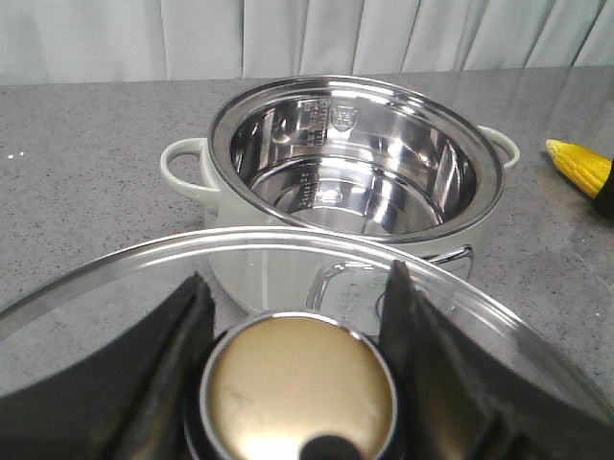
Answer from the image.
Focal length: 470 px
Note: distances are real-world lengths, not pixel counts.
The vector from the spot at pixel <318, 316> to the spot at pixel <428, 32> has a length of 79.0 cm.
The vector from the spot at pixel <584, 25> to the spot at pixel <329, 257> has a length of 92.5 cm.
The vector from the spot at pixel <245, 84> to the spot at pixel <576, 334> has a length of 55.3 cm.
